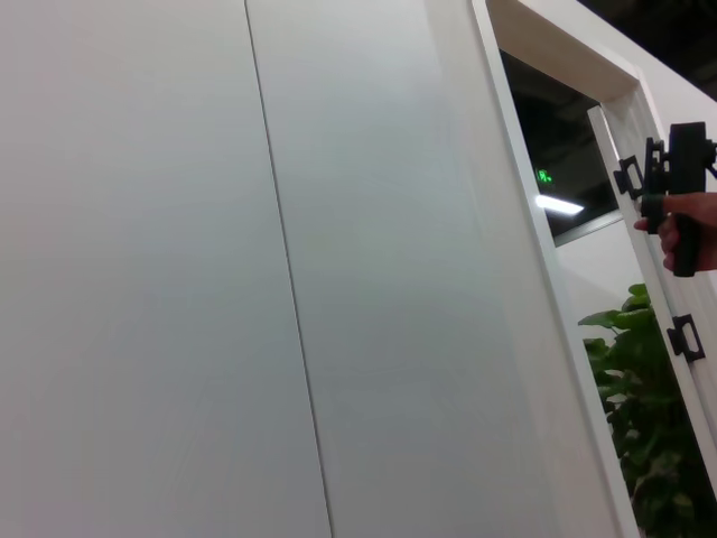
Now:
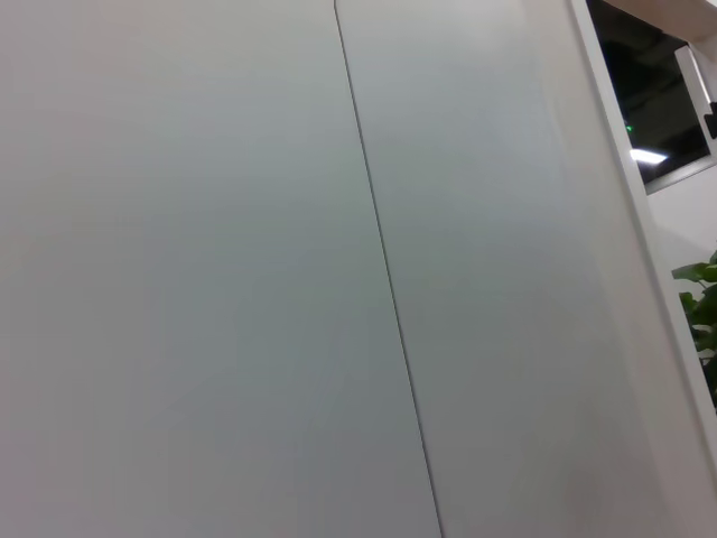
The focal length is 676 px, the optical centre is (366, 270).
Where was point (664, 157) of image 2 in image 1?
[581, 208]
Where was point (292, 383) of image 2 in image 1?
[191, 432]
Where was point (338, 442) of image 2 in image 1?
[237, 493]
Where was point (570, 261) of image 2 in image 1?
[481, 309]
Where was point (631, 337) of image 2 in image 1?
[537, 384]
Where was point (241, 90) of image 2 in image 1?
[152, 131]
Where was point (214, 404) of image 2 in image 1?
[104, 454]
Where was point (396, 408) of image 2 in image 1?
[300, 457]
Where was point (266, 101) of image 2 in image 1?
[178, 143]
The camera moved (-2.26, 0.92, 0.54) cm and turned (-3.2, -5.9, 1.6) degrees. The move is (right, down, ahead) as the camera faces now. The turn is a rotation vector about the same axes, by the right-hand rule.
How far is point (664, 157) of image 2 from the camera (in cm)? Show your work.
Same point in image 1: (581, 208)
Lens distortion: small
With the camera's turn undone = (581, 208) rotated by (3.2, 5.9, -1.6) degrees = (660, 159)
Parallax in x = 660 - 664 = -4 px, too small to triangulate
Estimated depth ~ 647.9 cm
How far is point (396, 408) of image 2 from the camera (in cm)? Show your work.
Same point in image 1: (300, 457)
Lens distortion: small
With the camera's turn undone = (300, 457) rotated by (3.2, 5.9, -1.6) degrees = (375, 417)
Parallax in x = 375 - 396 = -21 px
Pixels from centre = 375 - 366 = 9 px
Depth = (focal length * move right - pixels from centre * move ahead) / parallax = (676 * (-2.26) - 9 * 0.54) / (-21) = (-1527.76 - 4.86) / (-21) = -1532.62 / (-21) = 73.0 cm
